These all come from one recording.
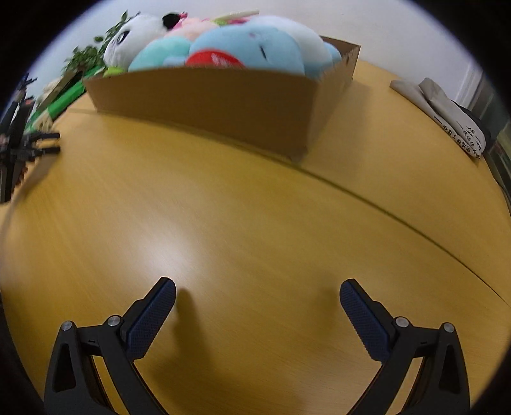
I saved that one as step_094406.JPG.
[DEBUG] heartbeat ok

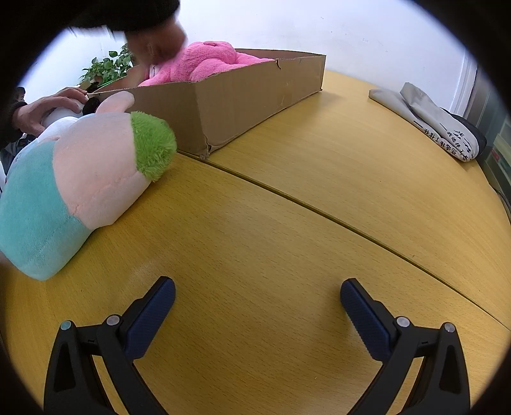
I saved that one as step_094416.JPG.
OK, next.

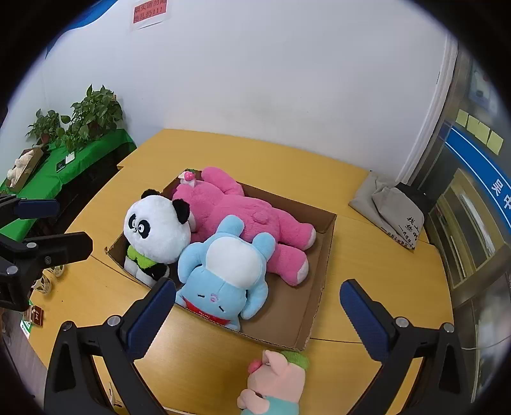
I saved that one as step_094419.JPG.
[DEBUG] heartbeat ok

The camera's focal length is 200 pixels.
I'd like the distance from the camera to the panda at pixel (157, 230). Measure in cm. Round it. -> In camera coordinates, the panda at pixel (157, 230) has a depth of 32 cm.
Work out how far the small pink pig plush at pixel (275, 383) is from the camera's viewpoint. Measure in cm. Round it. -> In this image, the depth of the small pink pig plush at pixel (275, 383) is roughly 22 cm.
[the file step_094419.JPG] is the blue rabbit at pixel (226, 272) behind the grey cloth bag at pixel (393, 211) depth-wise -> no
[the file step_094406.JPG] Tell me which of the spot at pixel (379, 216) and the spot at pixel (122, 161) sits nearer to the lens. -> Looking at the spot at pixel (379, 216) and the spot at pixel (122, 161), the camera sits closer to the spot at pixel (379, 216).
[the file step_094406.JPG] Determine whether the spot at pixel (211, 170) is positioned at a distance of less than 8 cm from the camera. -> no
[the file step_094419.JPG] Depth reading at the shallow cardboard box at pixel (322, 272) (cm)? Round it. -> Along the camera's viewing axis, the shallow cardboard box at pixel (322, 272) is 40 cm out.
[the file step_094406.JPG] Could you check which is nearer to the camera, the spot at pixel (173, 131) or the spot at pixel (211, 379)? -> Of the spot at pixel (173, 131) and the spot at pixel (211, 379), the shallower in depth is the spot at pixel (211, 379).
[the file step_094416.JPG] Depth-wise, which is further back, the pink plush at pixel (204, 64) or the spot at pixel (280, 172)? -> Of the pink plush at pixel (204, 64) and the spot at pixel (280, 172), the one farther from the camera is the pink plush at pixel (204, 64).
